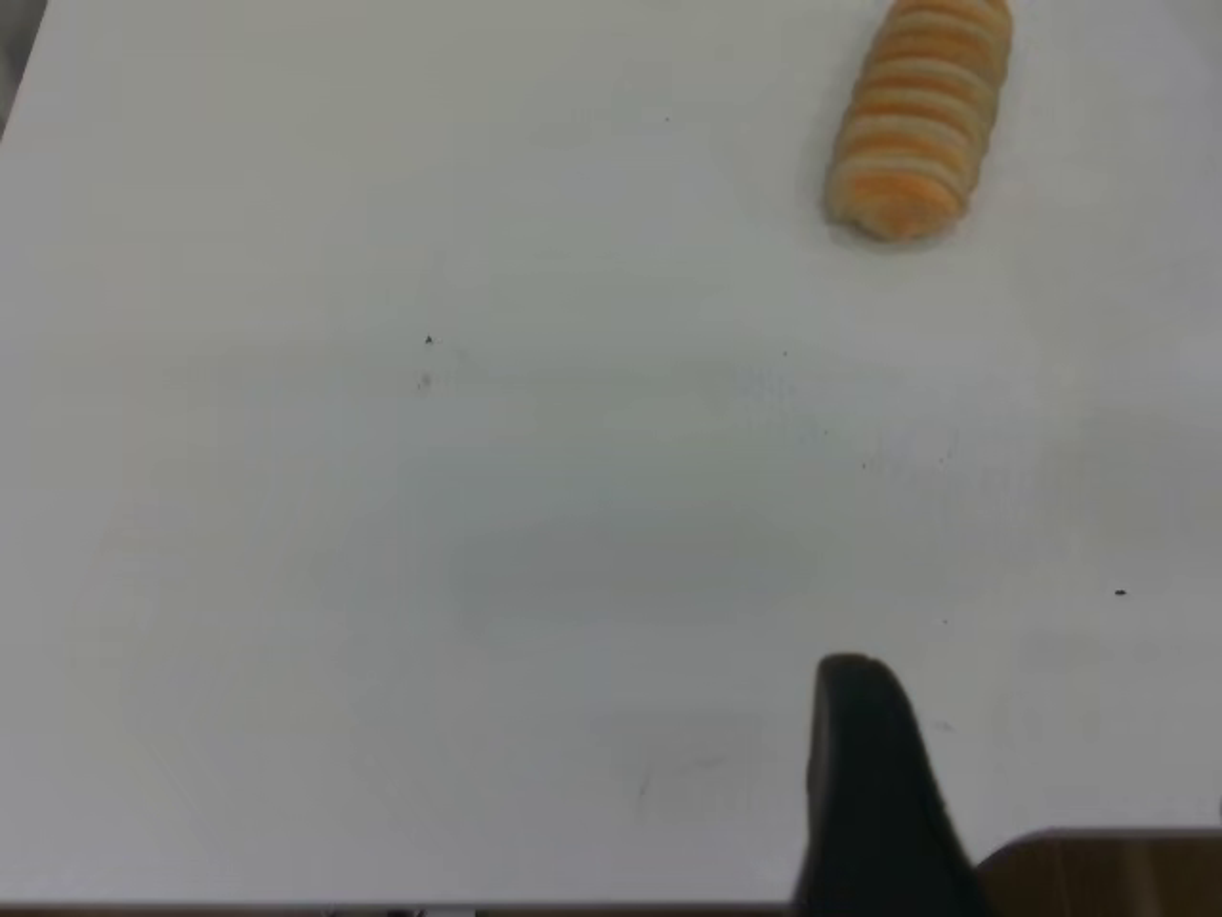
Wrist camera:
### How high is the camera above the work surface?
428 mm

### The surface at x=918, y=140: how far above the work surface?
39 mm

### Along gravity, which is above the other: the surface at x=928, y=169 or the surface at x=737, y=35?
The surface at x=928, y=169

